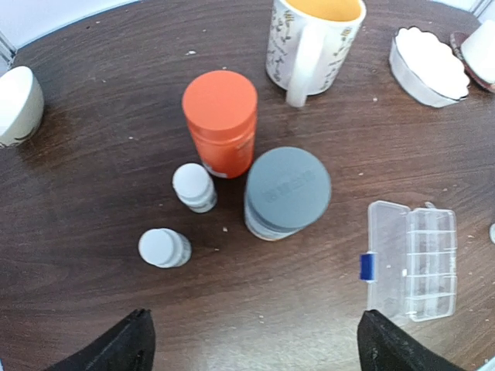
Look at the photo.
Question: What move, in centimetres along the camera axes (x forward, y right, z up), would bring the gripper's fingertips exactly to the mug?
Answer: (9.5, 4.9, 18.2)

